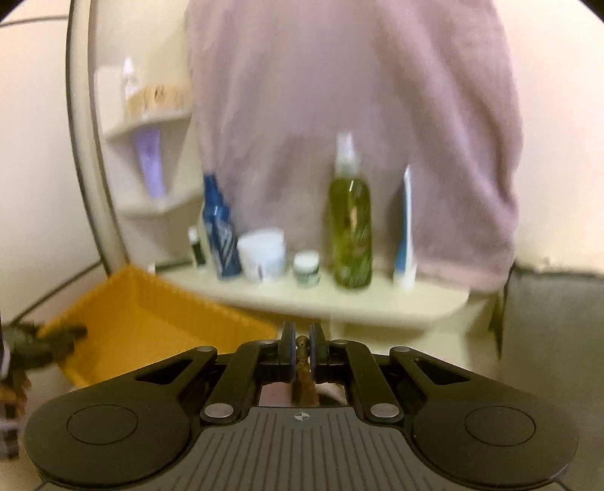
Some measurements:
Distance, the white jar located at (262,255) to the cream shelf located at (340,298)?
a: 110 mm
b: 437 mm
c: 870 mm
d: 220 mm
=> a
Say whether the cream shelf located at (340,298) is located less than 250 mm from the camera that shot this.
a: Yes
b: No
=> b
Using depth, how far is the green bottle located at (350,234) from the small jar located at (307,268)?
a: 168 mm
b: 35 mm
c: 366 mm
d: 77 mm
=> d
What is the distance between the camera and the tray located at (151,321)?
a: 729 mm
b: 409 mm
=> b
